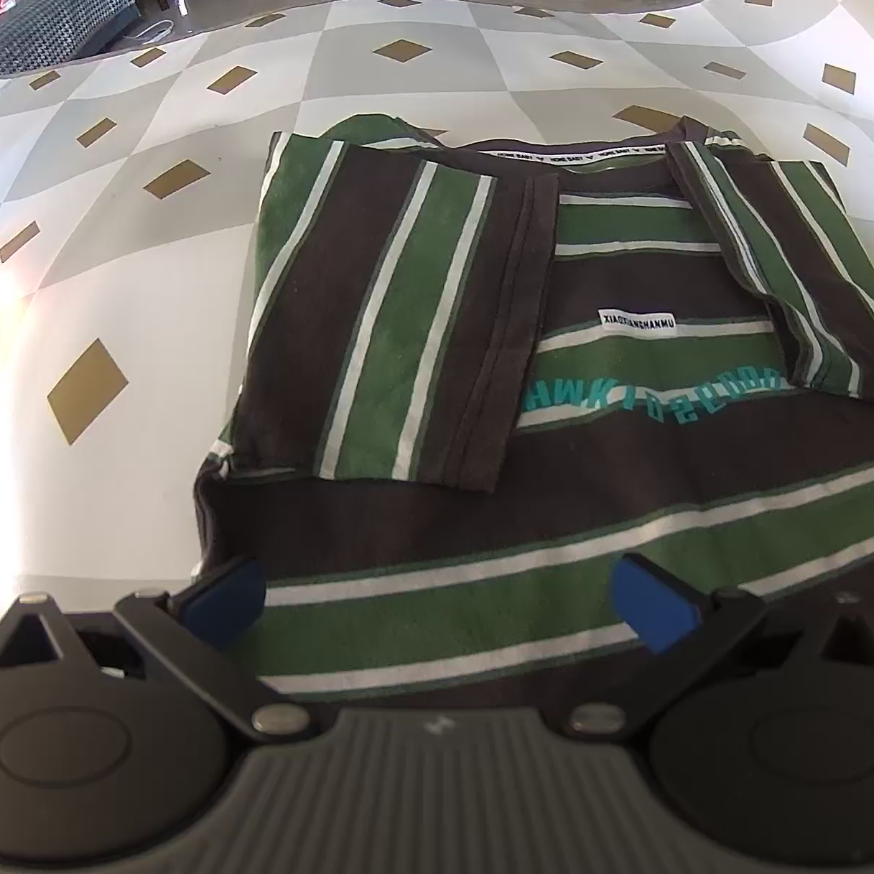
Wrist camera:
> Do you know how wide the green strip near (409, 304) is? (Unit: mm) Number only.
23
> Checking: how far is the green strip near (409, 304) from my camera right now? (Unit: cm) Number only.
23
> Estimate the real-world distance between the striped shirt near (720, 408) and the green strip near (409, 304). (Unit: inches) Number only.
6
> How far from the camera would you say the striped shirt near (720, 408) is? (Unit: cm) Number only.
21
